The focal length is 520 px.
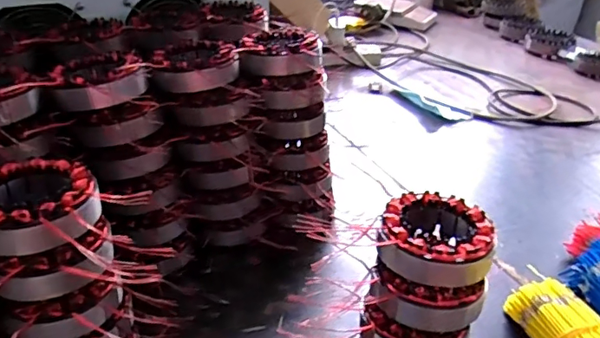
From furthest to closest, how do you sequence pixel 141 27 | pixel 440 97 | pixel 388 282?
pixel 440 97
pixel 141 27
pixel 388 282

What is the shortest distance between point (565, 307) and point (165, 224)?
0.390 m

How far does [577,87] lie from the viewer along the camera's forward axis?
3.612 feet

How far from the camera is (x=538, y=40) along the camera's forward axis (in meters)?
1.256

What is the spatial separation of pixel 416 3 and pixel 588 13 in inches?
42.87

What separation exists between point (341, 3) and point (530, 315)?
4.141 feet

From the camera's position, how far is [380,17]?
55.17 inches

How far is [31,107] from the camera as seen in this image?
0.452 metres

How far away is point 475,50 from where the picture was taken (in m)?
1.294

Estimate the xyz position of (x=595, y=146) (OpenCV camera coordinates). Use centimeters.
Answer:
(49.5, -3.9, 87.6)

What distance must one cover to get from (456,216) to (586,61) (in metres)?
0.912

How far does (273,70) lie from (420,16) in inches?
42.27

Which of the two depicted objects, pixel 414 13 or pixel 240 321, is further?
pixel 414 13

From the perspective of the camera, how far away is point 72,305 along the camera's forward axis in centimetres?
38.2

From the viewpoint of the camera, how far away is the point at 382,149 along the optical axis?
0.899 metres

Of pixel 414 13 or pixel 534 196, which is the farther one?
pixel 414 13

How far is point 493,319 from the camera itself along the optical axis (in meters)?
0.515

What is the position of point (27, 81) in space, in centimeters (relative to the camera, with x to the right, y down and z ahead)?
(-23.3, -7.4, 44.6)

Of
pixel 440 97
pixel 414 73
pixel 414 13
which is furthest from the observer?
pixel 414 13

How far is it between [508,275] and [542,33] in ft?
3.067

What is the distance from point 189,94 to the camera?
1.692 ft

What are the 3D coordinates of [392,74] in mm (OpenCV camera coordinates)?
(205, -211, 1158)

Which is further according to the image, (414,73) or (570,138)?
(414,73)
